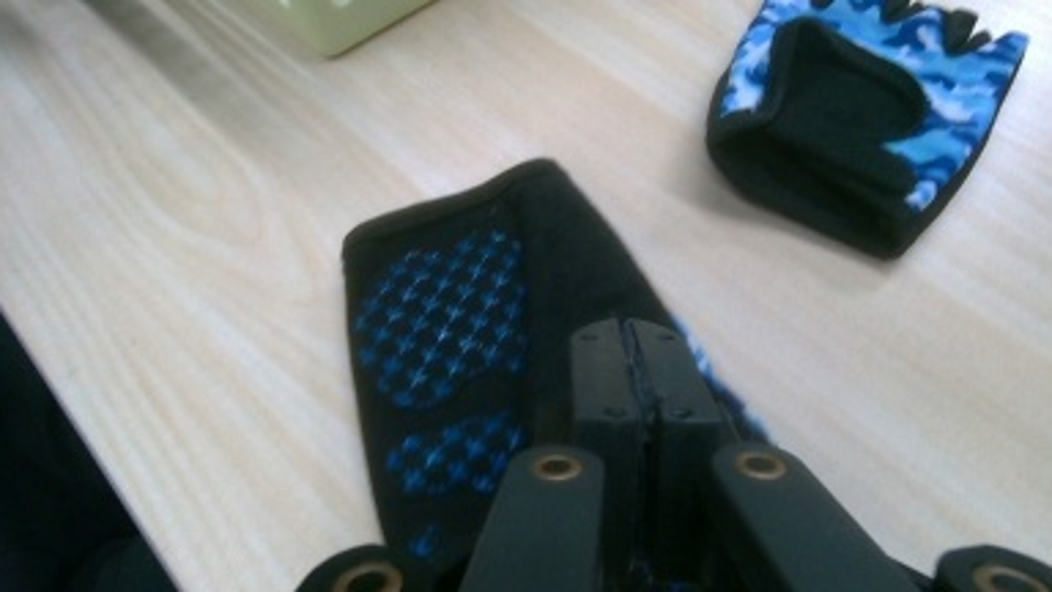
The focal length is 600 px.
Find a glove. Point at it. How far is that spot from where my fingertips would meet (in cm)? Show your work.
Where the fingertips would meet: pixel (613, 363), depth ≈ 11.2 cm
Glove: pixel (864, 89), depth ≈ 18.7 cm
Forward = object depth - fingertip depth = 18.7 - 11.2 = 7.5 cm
Right of the fingertips ≈ 8.6 cm
Down from the fingertips ≈ -8.2 cm
Total distance = √(forward² + right² + down²) = √(7.5² + 8.6² + (-8.2)²) = 14.1 cm
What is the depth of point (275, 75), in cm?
21.2
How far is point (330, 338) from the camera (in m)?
0.162
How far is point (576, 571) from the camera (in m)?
0.054
